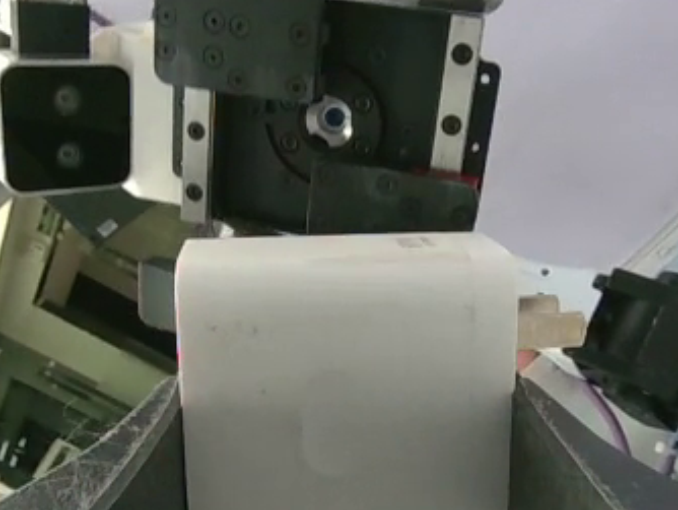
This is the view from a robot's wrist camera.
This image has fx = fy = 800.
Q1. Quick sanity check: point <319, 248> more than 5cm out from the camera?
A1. Yes.

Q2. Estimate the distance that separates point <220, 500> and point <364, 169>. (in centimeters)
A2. 12.5cm.

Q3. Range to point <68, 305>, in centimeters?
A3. 497.2cm.

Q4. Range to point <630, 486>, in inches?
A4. 3.5in.

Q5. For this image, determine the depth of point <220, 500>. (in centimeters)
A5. 12.8cm.

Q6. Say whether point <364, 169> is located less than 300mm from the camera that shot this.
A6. Yes.

